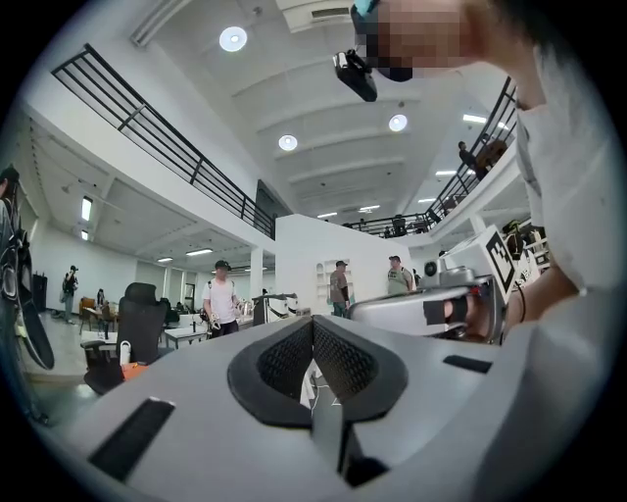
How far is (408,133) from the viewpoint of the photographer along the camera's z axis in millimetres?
4153

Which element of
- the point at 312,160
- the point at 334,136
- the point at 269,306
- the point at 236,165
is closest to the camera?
the point at 269,306

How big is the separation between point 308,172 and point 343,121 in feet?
8.169

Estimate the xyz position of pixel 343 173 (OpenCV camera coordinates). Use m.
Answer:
(1.399, -3.299, 6.025)

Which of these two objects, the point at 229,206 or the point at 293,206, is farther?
the point at 293,206

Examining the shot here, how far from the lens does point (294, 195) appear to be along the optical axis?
7.158m

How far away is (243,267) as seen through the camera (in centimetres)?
626.4

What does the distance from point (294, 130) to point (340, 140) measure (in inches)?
66.68

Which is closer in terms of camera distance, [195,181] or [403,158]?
[195,181]

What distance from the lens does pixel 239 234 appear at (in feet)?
10.285

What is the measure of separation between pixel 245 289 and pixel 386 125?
849.2 centimetres

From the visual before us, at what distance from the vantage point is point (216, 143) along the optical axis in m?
2.641

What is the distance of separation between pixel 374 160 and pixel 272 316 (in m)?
6.677

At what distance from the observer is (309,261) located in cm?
427.6

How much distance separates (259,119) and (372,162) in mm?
4646

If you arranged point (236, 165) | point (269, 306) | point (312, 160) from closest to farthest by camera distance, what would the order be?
1. point (269, 306)
2. point (236, 165)
3. point (312, 160)

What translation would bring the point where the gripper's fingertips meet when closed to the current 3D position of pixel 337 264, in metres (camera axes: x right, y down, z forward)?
(0.694, 0.393, 3.840)

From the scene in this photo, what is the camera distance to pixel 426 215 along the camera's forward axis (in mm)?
5515

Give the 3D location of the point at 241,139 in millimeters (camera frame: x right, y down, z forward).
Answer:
(-2025, -3130, 3472)

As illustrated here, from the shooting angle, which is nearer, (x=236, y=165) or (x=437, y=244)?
(x=236, y=165)

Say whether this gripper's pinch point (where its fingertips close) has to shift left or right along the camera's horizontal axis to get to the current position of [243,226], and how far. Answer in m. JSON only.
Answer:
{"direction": "left", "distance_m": 1.611}

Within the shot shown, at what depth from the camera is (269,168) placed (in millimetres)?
5042

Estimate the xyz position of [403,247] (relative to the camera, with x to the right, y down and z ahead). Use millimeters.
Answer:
(2611, -7, 3820)

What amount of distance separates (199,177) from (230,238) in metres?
1.797

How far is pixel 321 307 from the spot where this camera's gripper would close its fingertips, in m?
4.001

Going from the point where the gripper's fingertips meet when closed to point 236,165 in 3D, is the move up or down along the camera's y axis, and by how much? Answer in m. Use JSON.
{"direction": "up", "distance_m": 2.289}

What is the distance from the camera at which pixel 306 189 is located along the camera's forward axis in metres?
6.859
